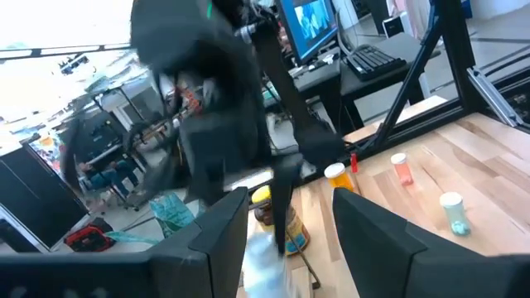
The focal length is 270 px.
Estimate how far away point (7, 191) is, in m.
3.462
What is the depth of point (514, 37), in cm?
270.9
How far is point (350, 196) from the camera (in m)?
0.094
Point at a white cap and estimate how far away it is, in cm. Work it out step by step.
Position in the image: (334, 170)
Edge pixels: (325, 175), (344, 165)
Span in pixels = sqrt((344 - 325)**2 + (175 - 165)**2) = 21 px
Real span ~ 4.7 cm
Distance from the camera = focal length * real span / span in pixels = 270 * 4.7 / 21 = 60.4 cm
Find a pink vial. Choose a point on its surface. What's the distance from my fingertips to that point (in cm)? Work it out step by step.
Where the fingertips would meet: pixel (292, 198), depth ~ 11.0 cm
Pink vial: pixel (398, 158), depth ~ 52.4 cm
Ahead = object depth - fingertip depth = 52.4 - 11.0 = 41.4 cm
Right of the fingertips ~ 24.7 cm
Down from the fingertips ~ -0.5 cm
Straight-line distance = sqrt(ahead**2 + right**2 + down**2) = sqrt(41.4**2 + 24.7**2 + (-0.5)**2) = 48.2 cm
